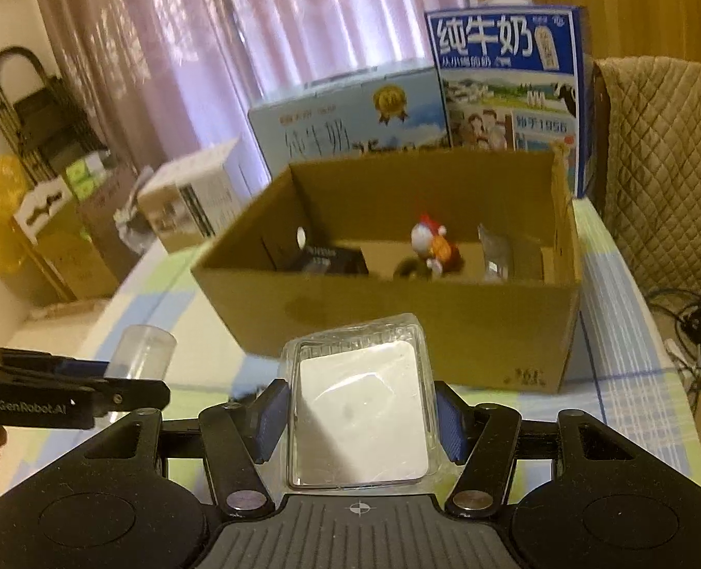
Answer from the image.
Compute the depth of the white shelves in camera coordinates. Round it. This photo doesn't show any white shelves.
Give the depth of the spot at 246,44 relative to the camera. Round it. The camera is 49in from the spot at 246,44.
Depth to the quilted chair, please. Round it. The quilted chair sits about 19in away.
